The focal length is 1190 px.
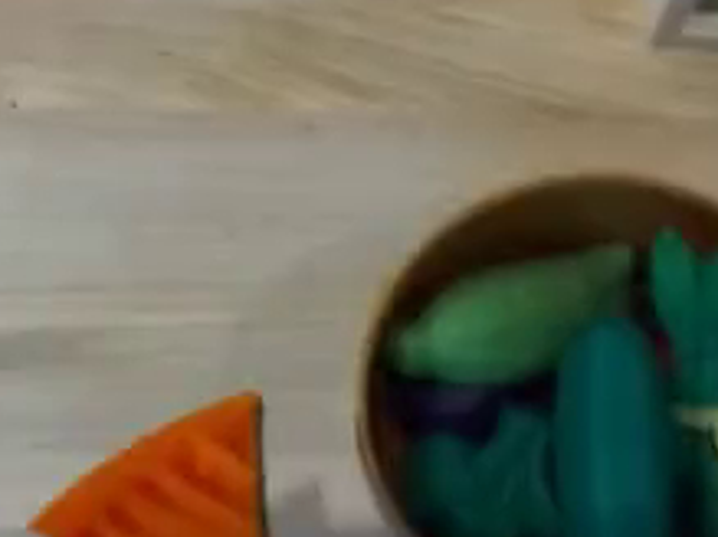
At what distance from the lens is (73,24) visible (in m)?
0.485

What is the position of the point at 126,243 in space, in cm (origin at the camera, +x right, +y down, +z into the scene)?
(-9.0, -0.9, 45.6)

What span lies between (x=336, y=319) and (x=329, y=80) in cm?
9.7

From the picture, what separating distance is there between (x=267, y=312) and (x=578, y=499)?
0.508 ft

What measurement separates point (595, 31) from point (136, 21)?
18.1 centimetres

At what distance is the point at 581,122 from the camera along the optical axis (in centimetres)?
47.4

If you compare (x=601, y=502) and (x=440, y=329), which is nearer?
(x=601, y=502)

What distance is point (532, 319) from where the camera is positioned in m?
0.367

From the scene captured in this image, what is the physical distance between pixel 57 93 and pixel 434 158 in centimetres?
15.1

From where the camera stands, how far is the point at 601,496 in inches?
13.05

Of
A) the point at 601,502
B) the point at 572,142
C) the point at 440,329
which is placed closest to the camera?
the point at 601,502

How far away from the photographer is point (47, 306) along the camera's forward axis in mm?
448

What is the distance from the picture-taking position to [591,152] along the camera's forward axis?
0.471 m

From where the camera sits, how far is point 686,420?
0.351 meters

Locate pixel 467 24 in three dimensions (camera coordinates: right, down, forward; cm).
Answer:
(4.1, -9.5, 48.7)

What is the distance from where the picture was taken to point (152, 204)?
46.1cm

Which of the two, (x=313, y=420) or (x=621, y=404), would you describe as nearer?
(x=621, y=404)

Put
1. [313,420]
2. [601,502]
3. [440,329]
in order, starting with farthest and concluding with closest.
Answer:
[313,420]
[440,329]
[601,502]

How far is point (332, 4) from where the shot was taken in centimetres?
48.9

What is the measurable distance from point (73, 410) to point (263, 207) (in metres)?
0.106

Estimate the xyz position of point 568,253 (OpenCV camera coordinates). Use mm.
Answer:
(66, -4, 392)

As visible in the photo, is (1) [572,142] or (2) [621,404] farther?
(1) [572,142]

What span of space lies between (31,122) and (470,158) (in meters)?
0.173
